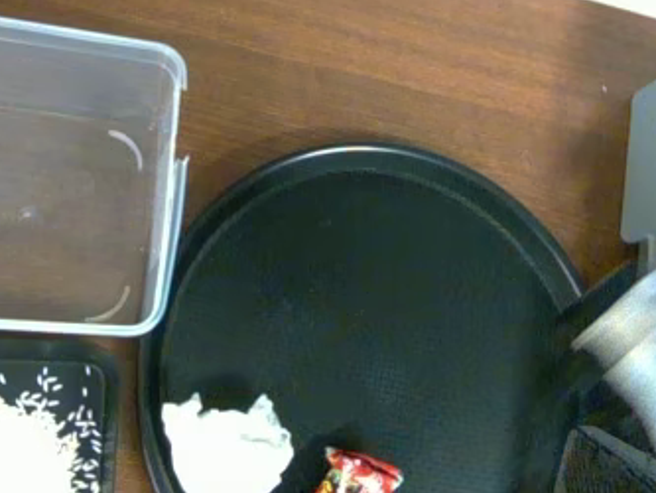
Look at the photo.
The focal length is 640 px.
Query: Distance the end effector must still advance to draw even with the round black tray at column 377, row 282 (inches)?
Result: 14.4
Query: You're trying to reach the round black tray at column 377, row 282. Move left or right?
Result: right
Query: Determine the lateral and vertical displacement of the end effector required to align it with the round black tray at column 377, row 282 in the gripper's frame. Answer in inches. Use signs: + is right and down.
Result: [3.6, 7.1]
